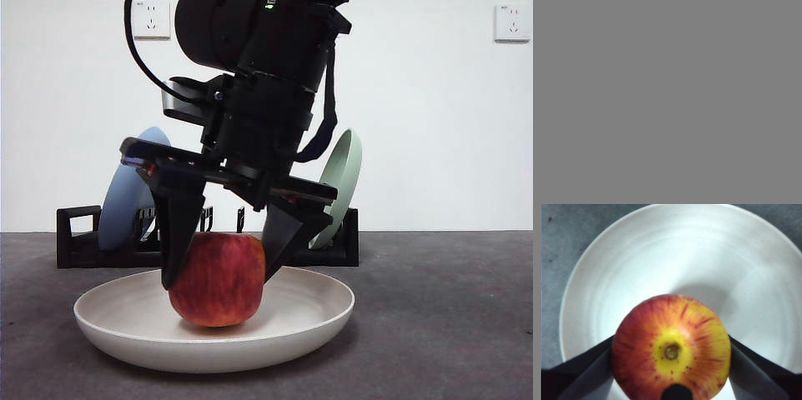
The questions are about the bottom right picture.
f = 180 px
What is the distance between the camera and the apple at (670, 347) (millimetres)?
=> 89 mm
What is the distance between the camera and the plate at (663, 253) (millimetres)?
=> 152 mm
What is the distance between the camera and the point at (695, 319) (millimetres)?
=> 93 mm
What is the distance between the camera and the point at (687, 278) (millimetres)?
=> 156 mm
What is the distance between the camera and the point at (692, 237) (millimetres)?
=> 145 mm
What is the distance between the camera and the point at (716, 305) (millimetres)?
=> 154 mm
